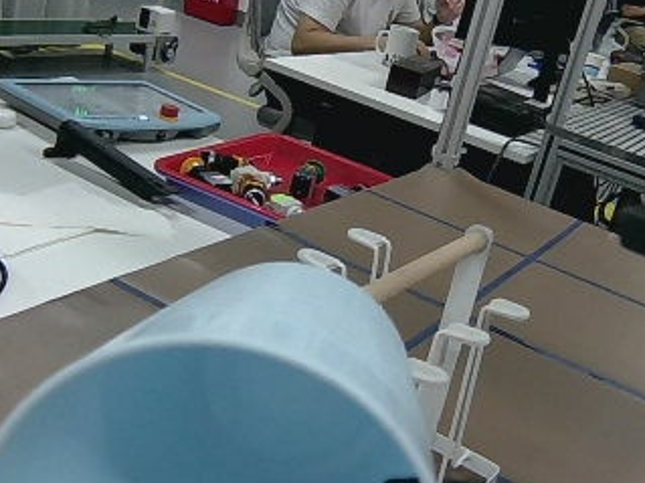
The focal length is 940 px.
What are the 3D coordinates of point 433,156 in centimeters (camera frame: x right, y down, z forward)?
(16.6, -12.7, 139.0)

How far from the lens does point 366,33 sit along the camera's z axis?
2794 millimetres

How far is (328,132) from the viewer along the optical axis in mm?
2301

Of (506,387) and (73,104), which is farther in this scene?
(73,104)

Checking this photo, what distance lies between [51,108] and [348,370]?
51.69 inches

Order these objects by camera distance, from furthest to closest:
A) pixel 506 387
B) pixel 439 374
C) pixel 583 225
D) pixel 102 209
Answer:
1. pixel 583 225
2. pixel 102 209
3. pixel 506 387
4. pixel 439 374

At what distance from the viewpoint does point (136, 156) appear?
52.50 inches

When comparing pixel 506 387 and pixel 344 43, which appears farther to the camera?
pixel 344 43

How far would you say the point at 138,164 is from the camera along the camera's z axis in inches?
49.11

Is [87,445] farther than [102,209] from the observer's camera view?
No

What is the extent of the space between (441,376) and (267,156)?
0.991 metres

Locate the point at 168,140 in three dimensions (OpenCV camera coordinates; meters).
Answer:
(-0.231, -0.153, 1.425)

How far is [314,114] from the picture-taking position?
2411 mm

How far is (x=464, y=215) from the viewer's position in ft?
4.067

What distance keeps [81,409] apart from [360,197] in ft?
3.393

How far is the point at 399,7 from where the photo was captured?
9.357 ft

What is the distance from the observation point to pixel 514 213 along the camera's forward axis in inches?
51.14

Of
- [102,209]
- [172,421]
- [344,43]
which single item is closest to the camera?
[172,421]

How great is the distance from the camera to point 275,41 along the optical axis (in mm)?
2839

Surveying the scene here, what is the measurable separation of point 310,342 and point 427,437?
0.027 meters

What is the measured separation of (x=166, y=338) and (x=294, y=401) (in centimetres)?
7.5

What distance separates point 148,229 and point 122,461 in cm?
96.3

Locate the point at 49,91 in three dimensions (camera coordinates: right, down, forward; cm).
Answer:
(-41.7, -23.0, 145.6)
